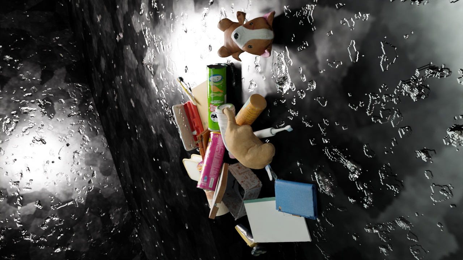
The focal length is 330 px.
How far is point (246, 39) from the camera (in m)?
0.868
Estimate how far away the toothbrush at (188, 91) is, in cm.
140.2
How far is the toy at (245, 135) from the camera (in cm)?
104.9
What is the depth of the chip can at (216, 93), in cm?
117.6
